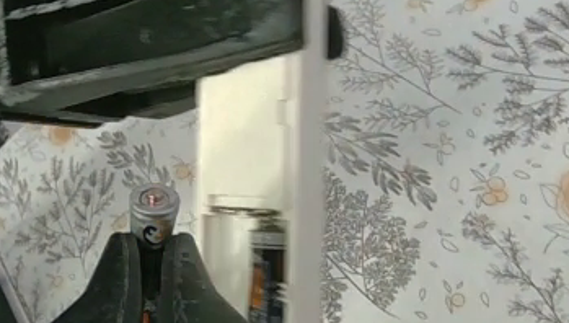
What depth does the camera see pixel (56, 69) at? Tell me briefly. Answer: Along the camera's viewing axis, pixel (56, 69) is 18.9 centimeters out.
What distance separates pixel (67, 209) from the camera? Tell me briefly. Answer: From where the picture was taken, pixel (67, 209) is about 55.3 centimeters away.
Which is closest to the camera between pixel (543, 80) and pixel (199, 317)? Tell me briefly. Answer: Depth-wise, of pixel (543, 80) and pixel (199, 317), the nearer is pixel (199, 317).
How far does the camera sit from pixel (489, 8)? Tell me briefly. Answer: Measured from the camera, pixel (489, 8) is 48.7 centimeters away.
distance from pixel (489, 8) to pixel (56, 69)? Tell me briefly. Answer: The distance from pixel (489, 8) to pixel (56, 69) is 36.3 centimeters.
